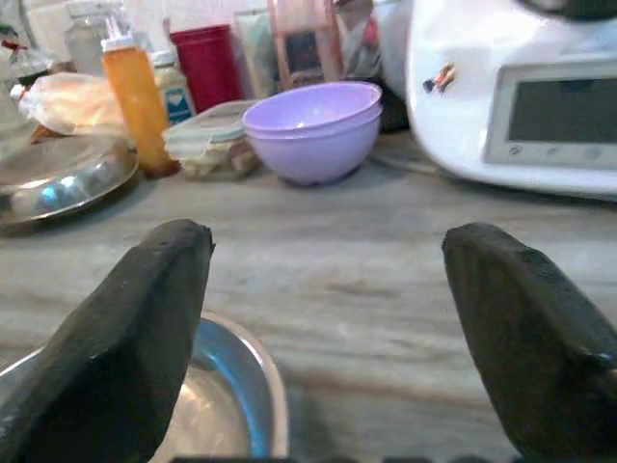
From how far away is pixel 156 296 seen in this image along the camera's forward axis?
0.065 metres

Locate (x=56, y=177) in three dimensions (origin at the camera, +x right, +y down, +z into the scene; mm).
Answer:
(-247, -50, 382)

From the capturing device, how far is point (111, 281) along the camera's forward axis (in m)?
0.069

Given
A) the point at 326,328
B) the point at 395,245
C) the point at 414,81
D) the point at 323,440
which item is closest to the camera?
the point at 323,440

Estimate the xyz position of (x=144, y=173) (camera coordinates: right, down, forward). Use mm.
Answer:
(-201, -67, 478)

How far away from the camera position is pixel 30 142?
470 millimetres

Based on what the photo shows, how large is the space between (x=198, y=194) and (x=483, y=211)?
0.896 feet

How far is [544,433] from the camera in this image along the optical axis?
0.064 m

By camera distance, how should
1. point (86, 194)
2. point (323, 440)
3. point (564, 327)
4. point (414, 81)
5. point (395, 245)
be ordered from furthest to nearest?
point (86, 194) → point (414, 81) → point (395, 245) → point (323, 440) → point (564, 327)

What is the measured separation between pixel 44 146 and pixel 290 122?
27.9 centimetres

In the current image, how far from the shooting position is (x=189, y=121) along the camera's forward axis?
18.24 inches

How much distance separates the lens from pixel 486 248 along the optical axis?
0.082 meters

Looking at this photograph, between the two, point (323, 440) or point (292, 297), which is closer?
point (323, 440)

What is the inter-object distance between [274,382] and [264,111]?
0.313 m

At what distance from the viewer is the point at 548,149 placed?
269mm

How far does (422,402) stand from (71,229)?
0.361 meters

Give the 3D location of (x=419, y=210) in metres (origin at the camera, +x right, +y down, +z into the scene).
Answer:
(0.086, -0.014, 0.306)

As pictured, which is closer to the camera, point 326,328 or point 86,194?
point 326,328

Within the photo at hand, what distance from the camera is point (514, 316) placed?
0.227ft

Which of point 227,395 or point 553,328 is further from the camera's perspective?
point 227,395

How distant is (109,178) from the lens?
41.8cm

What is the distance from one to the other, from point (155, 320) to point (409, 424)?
0.131 m

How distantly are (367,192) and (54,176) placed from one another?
303 millimetres
